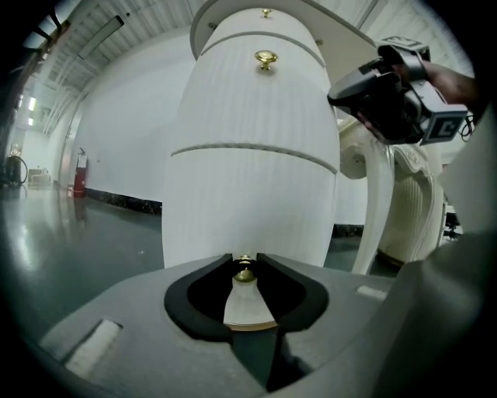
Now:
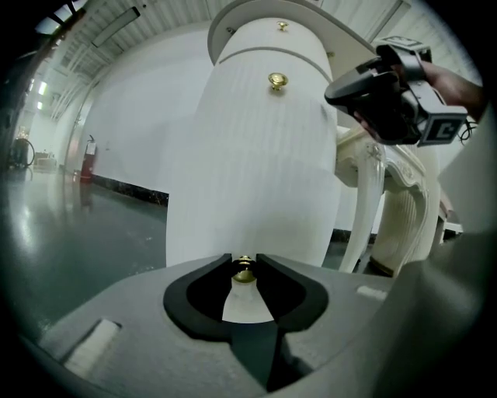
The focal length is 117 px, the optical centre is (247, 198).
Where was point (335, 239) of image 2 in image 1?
[338, 234]
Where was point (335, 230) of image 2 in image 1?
[337, 225]
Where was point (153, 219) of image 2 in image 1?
[148, 230]
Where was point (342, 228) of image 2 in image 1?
[346, 222]
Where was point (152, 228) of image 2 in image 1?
[147, 241]
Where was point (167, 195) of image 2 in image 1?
[160, 204]
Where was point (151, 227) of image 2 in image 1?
[145, 239]
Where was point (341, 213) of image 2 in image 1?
[342, 206]
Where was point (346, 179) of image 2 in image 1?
[348, 171]
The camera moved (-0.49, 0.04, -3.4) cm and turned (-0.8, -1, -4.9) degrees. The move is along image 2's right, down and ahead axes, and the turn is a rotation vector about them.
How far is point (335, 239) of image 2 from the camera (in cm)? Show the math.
Same point in image 1: (338, 234)
Lens distortion: too large to triangulate
Depth by eye ≈ 61.7 cm
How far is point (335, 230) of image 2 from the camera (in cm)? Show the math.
Same point in image 1: (337, 225)
Lens distortion: too large to triangulate
Depth by eye ≈ 61.9 cm
